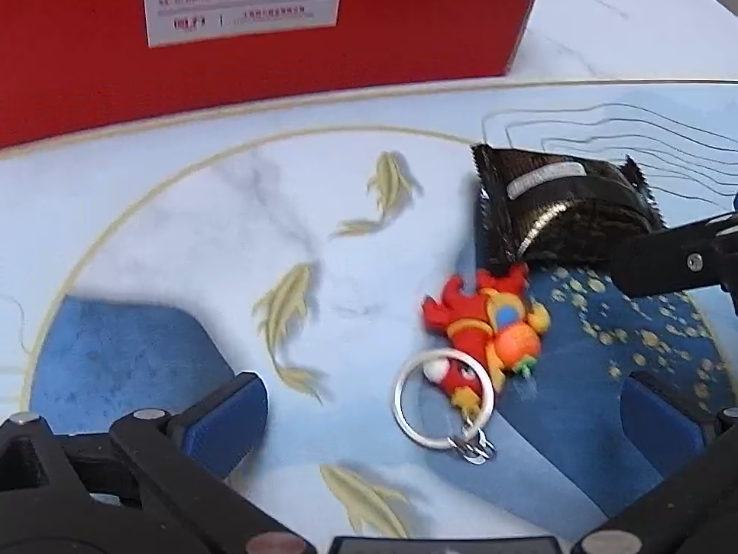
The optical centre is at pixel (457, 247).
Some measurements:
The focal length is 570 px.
Prompt: Relative to the camera, what is the 3D location of the black snack packet? Give three values in cm along the axes x right, y down, z forward.
Response: [4.0, -1.2, 19.6]

